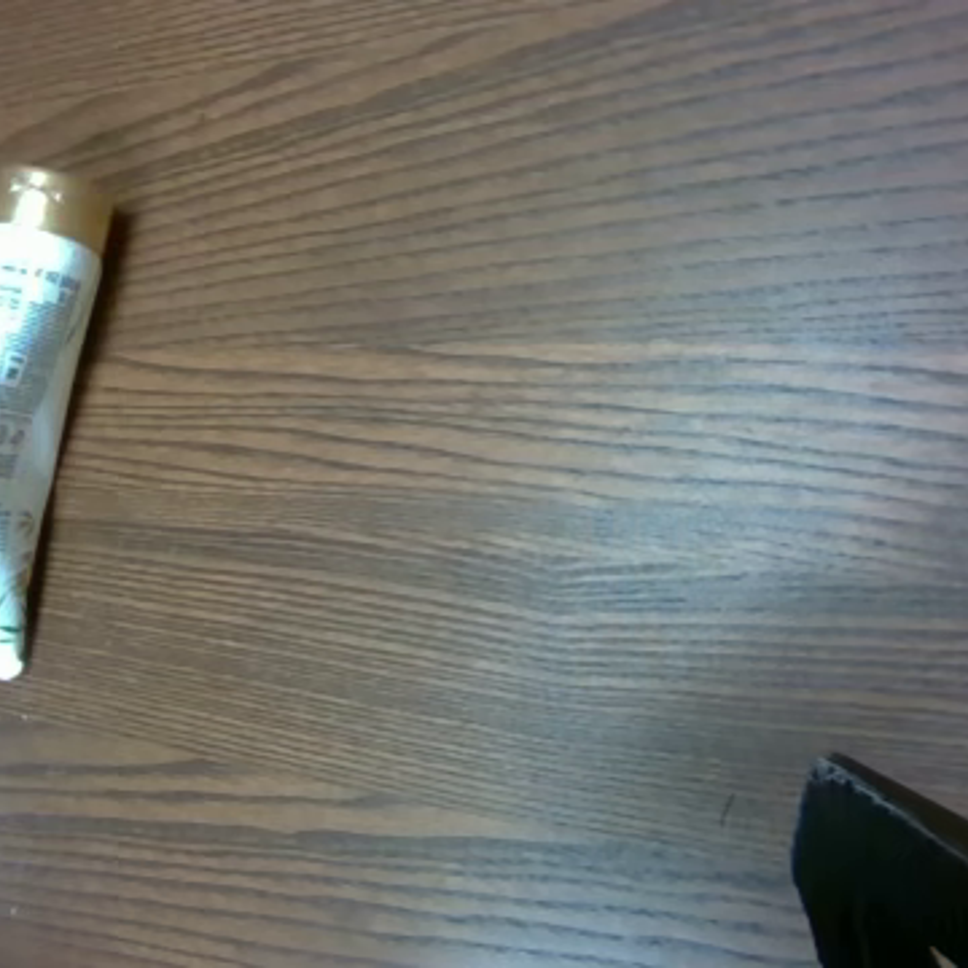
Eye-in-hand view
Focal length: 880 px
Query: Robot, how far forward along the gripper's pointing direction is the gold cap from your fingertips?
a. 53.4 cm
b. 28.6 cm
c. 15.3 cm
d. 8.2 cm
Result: b
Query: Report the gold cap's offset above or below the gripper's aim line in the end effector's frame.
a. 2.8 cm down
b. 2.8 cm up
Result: b
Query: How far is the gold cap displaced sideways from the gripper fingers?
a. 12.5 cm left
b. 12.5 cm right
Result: a
